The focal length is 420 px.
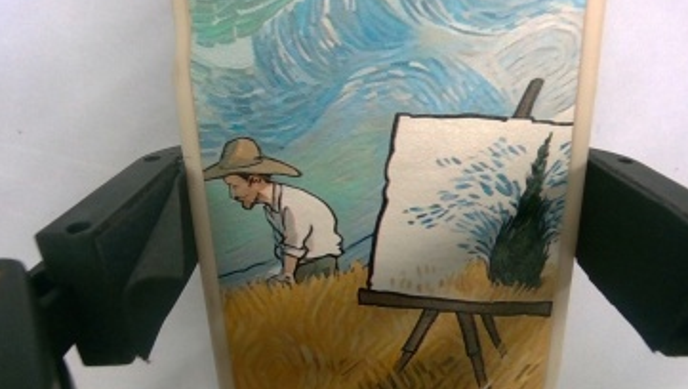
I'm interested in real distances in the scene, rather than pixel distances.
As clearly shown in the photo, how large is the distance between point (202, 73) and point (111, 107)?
6.2 cm

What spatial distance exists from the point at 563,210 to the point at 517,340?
0.029m

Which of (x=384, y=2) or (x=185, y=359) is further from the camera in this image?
(x=185, y=359)

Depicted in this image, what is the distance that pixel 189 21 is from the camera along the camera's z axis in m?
0.068

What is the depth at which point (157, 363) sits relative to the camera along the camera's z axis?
0.402ft

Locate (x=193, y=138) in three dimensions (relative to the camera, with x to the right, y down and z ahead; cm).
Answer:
(-2.6, -1.0, 7.3)

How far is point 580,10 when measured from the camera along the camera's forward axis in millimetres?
67

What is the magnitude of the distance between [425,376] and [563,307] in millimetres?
32

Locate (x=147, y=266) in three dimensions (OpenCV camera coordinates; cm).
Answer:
(-3.2, 1.2, 6.9)

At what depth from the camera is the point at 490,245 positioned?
77 mm

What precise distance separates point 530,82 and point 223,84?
5.2 centimetres

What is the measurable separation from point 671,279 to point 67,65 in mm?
145

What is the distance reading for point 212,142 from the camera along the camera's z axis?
0.073 m

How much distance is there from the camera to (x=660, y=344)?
6.2 centimetres

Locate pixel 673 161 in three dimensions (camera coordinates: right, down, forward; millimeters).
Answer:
(103, -10, 123)

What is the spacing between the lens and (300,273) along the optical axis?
79mm

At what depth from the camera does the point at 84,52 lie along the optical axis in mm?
116

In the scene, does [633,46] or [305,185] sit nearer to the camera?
[305,185]

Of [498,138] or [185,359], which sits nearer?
[498,138]

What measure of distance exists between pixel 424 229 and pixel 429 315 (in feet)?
0.062

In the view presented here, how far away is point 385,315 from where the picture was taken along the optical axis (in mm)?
82
